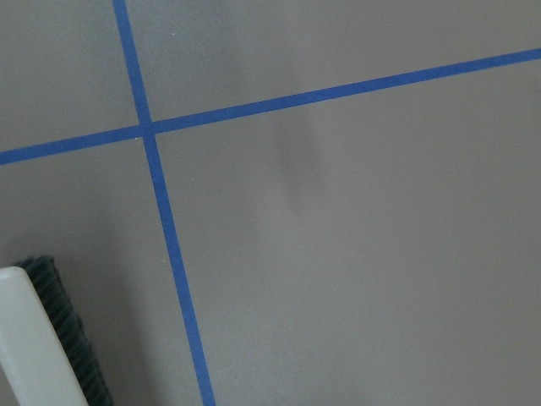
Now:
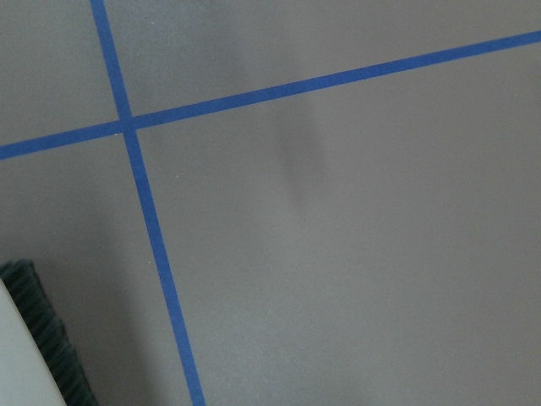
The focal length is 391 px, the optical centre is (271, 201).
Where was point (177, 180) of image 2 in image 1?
[192, 183]
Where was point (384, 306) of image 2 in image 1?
[388, 308]
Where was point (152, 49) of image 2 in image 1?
[172, 59]
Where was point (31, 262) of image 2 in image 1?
[52, 258]
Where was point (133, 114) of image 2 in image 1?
[153, 119]
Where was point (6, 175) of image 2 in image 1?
[30, 175]
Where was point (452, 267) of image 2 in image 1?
[454, 272]
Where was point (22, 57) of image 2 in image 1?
[49, 63]
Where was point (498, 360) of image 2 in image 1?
[498, 364]
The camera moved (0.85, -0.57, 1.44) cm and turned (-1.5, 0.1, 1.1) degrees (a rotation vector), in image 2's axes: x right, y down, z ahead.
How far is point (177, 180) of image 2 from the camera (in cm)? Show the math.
Match in image 1: (192, 183)
Lens distortion: small
Corrected for the turn = (192, 183) rotated by (1.5, -0.1, -1.1) degrees = (191, 174)
Disparity in x = 191 − 177 = 14 px
Pixels from centre = 191 − 271 = -80 px
Depth = (focal length × move right − pixels from centre × move ahead) ÷ disparity = (391 × 0.85 − (-80) × 1.44) ÷ 14 = (332.35 − (-115.2)) ÷ 14 = 447.55 ÷ 14 = 32.0 cm
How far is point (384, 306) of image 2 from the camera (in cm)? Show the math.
Match in image 1: (388, 308)
Lens distortion: small
Corrected for the turn = (388, 308) rotated by (1.5, -0.1, -1.1) degrees = (388, 295)
Disparity in y = 295 − 306 = -11 px
Pixels from centre = 295 − 201 = 94 px
Depth = (focal length × move down − pixels from centre × move ahead) ÷ disparity = (391 × (-0.57) − 94 × 1.44) ÷ (-11) = (-222.87 − 135.36) ÷ (-11) = -358.23 ÷ (-11) = 32.6 cm
